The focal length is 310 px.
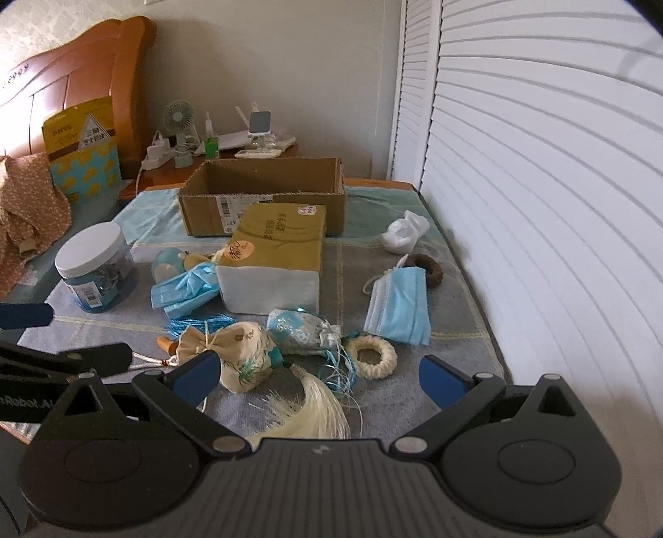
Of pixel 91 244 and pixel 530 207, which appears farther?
pixel 91 244

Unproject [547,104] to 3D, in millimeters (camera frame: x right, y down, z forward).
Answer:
(192, -154, 177)

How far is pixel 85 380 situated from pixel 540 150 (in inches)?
12.85

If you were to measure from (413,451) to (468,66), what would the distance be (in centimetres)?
45.3

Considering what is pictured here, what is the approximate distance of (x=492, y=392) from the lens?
74 millimetres

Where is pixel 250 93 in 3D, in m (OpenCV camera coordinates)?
(-0.247, -0.658, 0.905)

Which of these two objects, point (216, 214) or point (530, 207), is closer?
point (530, 207)

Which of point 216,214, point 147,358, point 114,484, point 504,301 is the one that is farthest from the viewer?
point 216,214

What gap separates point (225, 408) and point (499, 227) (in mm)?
317

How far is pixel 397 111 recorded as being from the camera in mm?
875

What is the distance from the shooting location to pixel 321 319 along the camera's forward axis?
273 millimetres

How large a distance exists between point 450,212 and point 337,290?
0.751 feet

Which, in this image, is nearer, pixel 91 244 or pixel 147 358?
pixel 147 358

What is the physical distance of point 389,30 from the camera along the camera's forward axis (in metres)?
0.734

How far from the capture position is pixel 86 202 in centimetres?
72.3

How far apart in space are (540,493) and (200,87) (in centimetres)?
120.8

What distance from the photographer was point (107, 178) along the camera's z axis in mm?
785

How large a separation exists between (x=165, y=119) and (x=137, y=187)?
0.225m

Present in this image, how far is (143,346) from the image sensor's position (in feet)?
0.883

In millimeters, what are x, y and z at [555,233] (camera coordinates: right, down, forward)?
(188, -41, 195)

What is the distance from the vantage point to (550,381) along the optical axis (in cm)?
7.2

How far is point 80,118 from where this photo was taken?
0.610 meters

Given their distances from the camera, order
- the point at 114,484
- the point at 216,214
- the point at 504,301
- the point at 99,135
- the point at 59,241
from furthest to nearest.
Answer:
the point at 99,135
the point at 59,241
the point at 216,214
the point at 504,301
the point at 114,484
